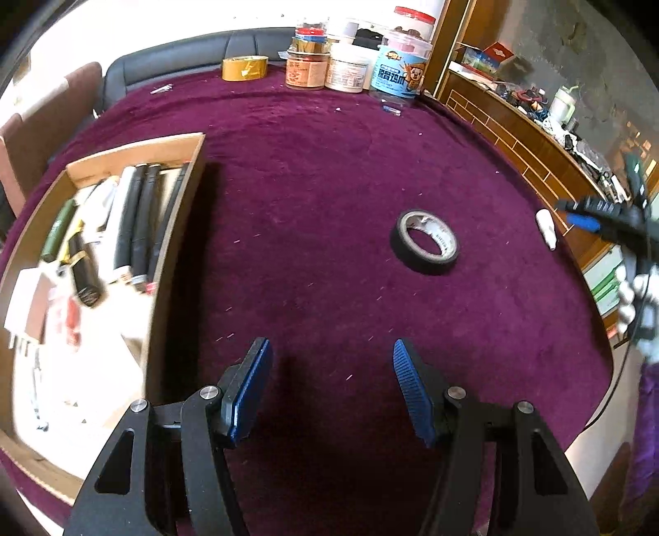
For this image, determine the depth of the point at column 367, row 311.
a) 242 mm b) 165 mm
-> b) 165 mm
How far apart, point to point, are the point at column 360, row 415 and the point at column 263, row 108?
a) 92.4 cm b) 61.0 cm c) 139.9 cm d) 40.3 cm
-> d) 40.3 cm
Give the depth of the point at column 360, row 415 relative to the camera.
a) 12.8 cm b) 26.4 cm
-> a) 12.8 cm
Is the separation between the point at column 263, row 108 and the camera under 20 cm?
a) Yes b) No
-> b) No
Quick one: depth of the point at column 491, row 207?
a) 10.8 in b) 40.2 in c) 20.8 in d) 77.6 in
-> a) 10.8 in
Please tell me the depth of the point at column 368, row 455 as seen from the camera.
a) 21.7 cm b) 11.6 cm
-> b) 11.6 cm
